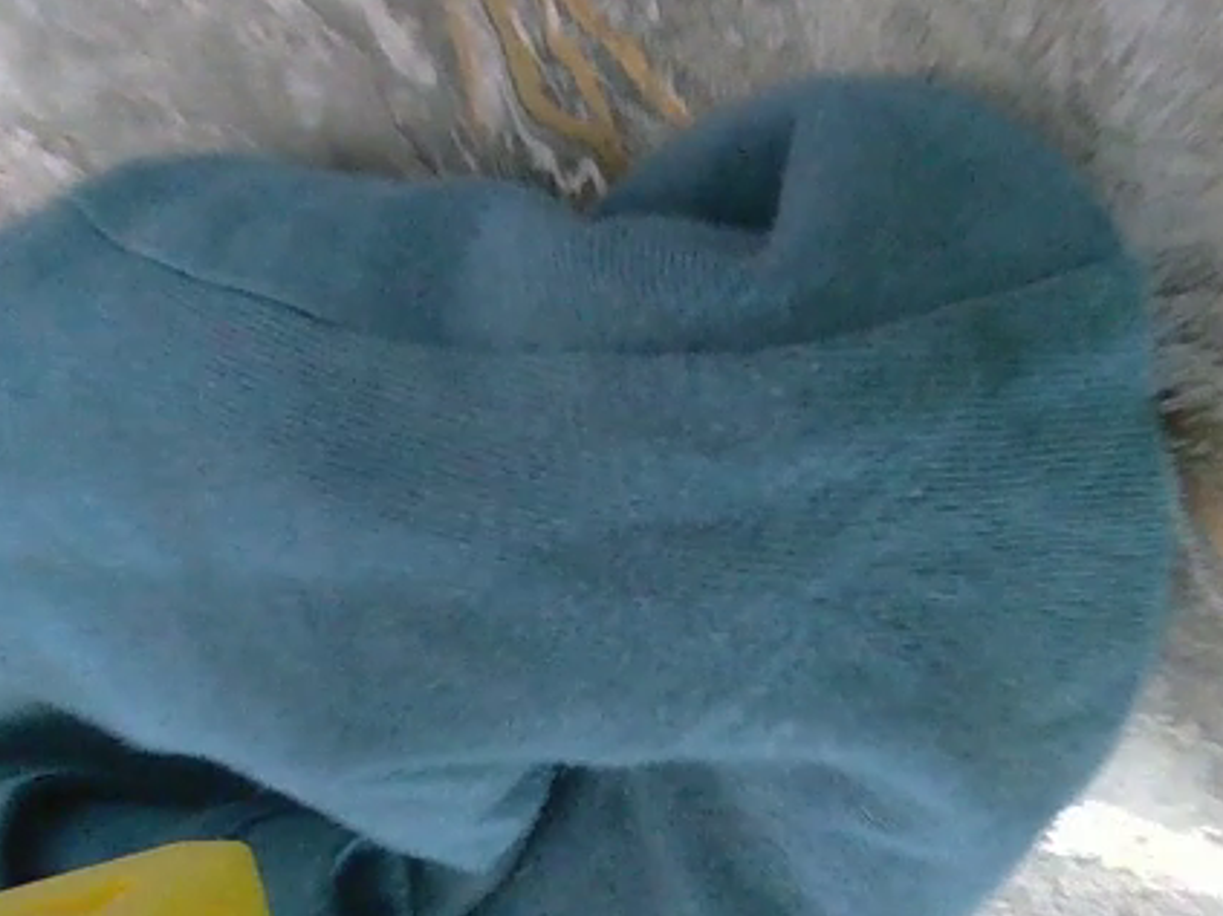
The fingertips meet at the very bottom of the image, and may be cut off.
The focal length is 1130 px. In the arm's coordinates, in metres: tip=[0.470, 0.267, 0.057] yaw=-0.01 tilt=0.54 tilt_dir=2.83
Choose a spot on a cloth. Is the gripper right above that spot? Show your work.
Cloth: at (634, 596)
Spot straight below the gripper: (836, 818)
Offset right in the picture: about -0.009 m
Offset up in the picture: about 0.026 m
Picture right, in the arm's axes = (cos(yaw), sin(yaw)) = (cos(-0.01), sin(-0.01)) = (1.000, -0.010)
Picture up, in the arm's axes = (-sin(yaw), cos(yaw)) = (0.010, 1.000)
Move = offset right * picture right + offset up * picture up = -0.009 * (1.000, -0.010) + 0.026 * (0.010, 1.000) = (-0.009, 0.026) m
New position = tip + move = (0.470, 0.267) + (-0.009, 0.026) = (0.461, 0.293) m
Distance to move = sqrt((-0.009)^2 + 0.026^2) = 0.028 m
Lined up (within 0.02 m)? 0.028 >= 0.02, so no
